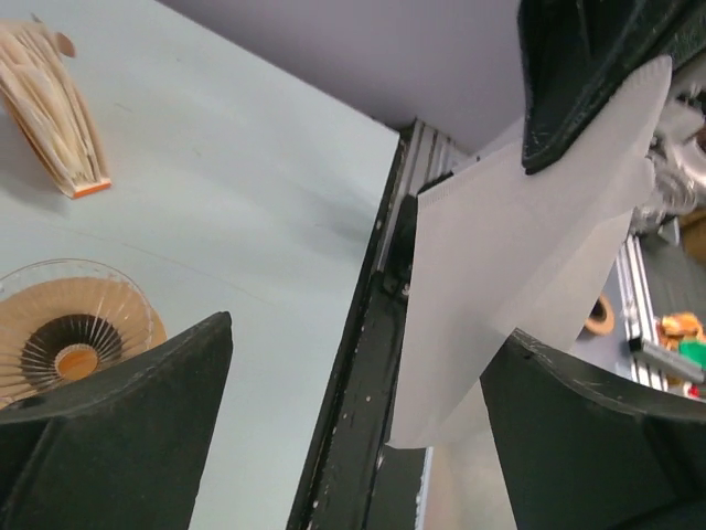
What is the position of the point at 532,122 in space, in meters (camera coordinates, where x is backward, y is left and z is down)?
(-0.148, -0.061, -0.050)

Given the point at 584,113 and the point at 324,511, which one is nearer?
the point at 584,113

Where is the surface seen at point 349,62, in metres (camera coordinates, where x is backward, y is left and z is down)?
(-0.786, 0.014, -0.377)

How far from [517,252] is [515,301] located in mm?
17

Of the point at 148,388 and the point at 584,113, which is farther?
the point at 584,113

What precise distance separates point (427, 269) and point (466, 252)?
20 millimetres

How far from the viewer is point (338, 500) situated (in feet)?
1.49

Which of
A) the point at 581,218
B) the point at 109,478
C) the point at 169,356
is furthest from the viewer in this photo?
the point at 581,218

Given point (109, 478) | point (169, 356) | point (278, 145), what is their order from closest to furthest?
point (109, 478), point (169, 356), point (278, 145)

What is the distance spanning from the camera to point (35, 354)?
291mm

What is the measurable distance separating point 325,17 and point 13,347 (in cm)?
68.1

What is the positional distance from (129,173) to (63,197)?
7.9cm

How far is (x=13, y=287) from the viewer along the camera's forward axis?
12.52 inches

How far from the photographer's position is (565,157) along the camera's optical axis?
0.452 ft

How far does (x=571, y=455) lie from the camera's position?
8.2cm

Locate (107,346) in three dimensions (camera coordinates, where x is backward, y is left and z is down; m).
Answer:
(-0.315, 0.184, 0.057)

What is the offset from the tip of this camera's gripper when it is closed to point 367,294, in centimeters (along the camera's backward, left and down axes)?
(-45.1, -1.7, 1.9)

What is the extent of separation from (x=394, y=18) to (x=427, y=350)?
71.0 centimetres

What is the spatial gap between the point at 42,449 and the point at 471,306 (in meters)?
0.12

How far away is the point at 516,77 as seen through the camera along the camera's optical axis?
2.416 ft

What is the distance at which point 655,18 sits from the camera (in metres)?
0.13

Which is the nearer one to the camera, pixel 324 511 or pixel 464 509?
pixel 324 511

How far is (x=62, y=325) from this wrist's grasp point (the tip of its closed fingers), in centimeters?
26.1

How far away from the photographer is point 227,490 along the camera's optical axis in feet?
1.37

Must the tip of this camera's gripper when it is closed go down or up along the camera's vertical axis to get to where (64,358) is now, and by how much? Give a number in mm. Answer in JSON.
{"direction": "down", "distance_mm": 48}

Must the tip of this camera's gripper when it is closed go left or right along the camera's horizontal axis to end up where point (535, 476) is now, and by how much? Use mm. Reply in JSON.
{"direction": "right", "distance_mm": 43}

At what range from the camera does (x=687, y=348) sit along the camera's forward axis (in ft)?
6.06
